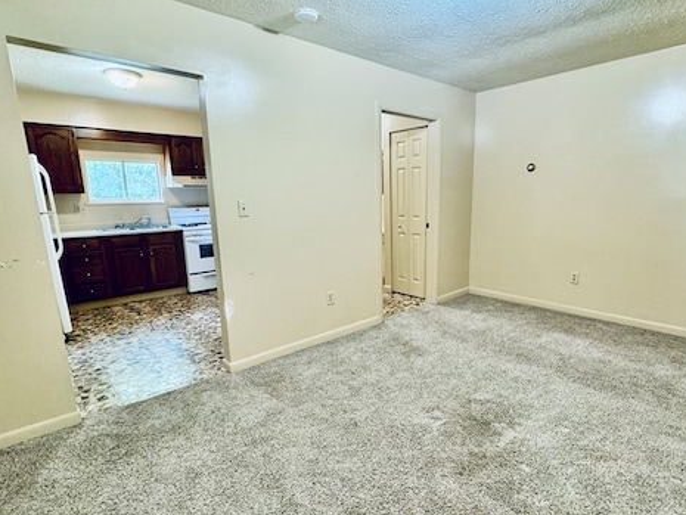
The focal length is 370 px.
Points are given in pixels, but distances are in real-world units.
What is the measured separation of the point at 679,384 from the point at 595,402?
72cm

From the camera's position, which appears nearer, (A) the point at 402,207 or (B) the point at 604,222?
(B) the point at 604,222

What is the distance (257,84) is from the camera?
9.20 feet

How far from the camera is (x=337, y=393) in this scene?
250 centimetres

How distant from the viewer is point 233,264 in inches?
111

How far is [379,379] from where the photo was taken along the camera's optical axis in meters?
2.65

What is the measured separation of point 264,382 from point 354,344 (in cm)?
91

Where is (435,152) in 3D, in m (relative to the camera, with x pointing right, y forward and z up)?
(1.06, 4.14, 1.16)

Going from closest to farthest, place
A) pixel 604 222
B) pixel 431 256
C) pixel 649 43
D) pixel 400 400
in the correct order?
pixel 400 400, pixel 649 43, pixel 604 222, pixel 431 256

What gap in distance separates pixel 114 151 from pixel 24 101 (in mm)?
937

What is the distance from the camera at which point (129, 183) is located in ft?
17.8

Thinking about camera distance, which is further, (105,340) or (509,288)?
(509,288)

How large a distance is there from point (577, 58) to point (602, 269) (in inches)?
78.8

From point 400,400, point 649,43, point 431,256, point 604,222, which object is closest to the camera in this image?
point 400,400

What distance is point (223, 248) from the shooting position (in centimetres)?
277

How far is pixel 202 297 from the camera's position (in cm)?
517

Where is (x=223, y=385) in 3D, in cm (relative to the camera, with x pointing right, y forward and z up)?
(-83, 269, -91)

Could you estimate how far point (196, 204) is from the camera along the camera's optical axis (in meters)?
5.92

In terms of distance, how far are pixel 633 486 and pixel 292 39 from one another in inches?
136

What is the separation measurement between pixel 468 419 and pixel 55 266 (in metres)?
3.59

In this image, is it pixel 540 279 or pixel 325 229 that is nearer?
pixel 325 229

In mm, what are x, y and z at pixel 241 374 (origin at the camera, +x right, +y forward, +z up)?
(-748, 2858, -884)

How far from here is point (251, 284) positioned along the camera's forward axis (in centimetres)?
293
